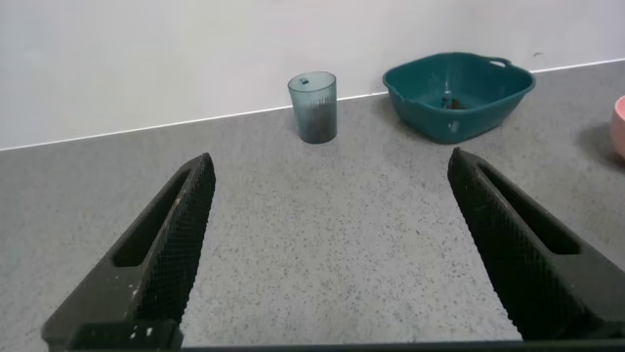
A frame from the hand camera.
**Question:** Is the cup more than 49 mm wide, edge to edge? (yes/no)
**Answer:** Yes

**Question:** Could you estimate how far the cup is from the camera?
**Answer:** Estimated at 532 mm.

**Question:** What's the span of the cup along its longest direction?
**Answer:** About 130 mm.

